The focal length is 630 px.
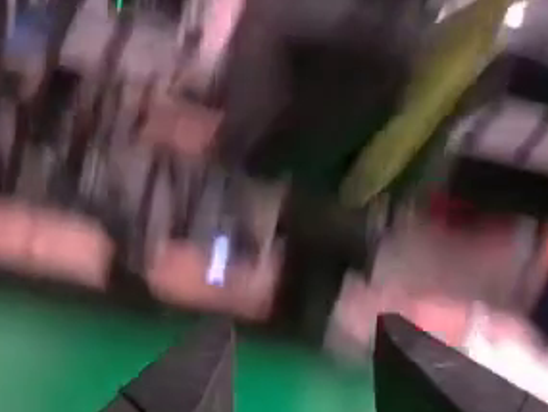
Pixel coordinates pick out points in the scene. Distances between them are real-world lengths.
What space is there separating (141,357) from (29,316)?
8.7 centimetres

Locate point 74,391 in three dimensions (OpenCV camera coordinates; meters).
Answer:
(-0.128, 0.119, 0.387)

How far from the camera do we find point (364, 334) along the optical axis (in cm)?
59.2

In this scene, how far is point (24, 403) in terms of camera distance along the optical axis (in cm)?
36.2

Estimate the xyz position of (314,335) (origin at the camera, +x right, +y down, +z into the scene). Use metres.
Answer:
(0.036, 0.120, 0.566)

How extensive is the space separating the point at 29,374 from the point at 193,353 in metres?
0.34

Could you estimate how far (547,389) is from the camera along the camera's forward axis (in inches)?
22.60

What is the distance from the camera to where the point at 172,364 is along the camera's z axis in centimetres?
8.2

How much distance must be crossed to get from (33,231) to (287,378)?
0.24 m

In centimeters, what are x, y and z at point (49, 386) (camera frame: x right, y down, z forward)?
(-14.3, 11.4, 38.4)

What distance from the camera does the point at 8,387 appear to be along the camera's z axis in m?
0.37

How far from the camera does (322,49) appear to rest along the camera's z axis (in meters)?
0.16

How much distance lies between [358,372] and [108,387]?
24.4 cm

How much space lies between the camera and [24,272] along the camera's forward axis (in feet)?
1.57

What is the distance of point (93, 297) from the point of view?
495 mm

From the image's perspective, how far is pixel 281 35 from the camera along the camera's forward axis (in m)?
0.17

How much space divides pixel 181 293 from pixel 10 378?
18.0cm
